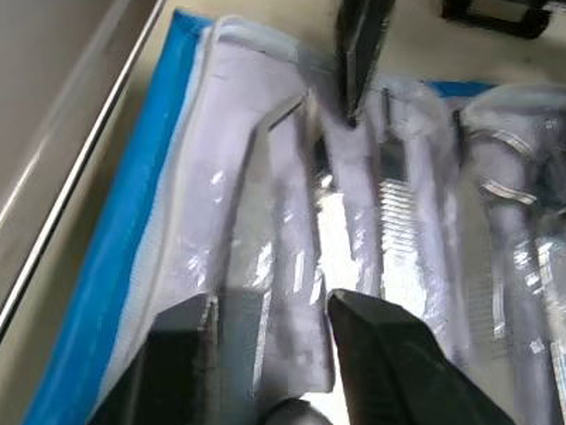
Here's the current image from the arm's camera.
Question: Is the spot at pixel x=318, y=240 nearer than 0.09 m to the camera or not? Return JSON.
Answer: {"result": false}

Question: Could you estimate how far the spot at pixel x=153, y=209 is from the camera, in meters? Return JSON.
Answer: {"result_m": 0.126}

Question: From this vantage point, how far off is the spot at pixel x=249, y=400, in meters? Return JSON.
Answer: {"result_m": 0.104}

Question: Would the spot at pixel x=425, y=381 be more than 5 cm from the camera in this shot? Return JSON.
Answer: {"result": true}

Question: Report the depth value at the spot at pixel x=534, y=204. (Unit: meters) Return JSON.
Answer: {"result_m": 0.160}

